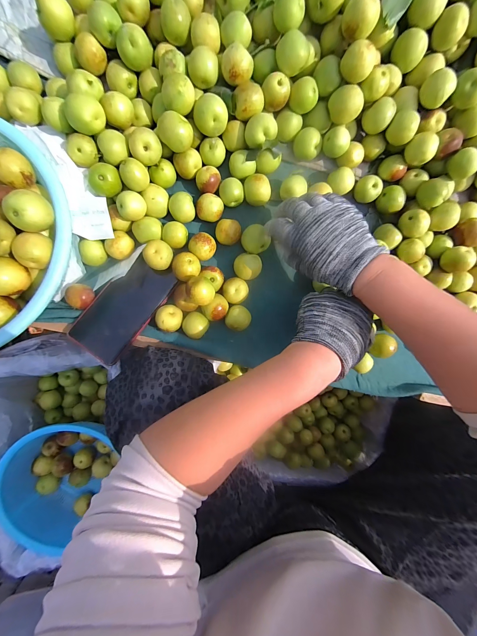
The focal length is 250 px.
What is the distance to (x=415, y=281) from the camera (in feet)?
0.795

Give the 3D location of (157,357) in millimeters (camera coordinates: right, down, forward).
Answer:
(-100, 48, 310)

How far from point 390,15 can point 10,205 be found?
443 millimetres

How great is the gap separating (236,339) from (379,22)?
1.340ft

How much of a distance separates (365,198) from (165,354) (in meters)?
0.355

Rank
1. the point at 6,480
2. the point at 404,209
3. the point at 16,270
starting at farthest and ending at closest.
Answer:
the point at 6,480, the point at 404,209, the point at 16,270

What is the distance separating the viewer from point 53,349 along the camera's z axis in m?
0.489

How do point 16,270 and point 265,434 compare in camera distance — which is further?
point 265,434

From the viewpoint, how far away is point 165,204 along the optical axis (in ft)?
1.121

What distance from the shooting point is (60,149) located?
0.964ft

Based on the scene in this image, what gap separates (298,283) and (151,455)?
29.2 centimetres

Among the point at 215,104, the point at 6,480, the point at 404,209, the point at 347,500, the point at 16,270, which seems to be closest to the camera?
the point at 16,270

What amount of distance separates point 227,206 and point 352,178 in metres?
0.178

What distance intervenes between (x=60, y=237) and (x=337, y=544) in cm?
52.6

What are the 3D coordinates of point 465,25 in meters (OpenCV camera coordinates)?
(0.259, -0.333, 0.287)

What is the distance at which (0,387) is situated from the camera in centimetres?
50.1

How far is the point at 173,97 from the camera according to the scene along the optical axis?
290mm

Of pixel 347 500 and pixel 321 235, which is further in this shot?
pixel 347 500

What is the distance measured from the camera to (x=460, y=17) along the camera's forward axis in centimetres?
28.2

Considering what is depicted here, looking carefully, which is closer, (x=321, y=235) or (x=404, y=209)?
(x=321, y=235)

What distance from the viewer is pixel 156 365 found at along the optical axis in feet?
0.973

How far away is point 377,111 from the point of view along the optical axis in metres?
0.320

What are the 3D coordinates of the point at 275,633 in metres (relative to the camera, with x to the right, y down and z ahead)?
(0.025, 0.219, 0.176)
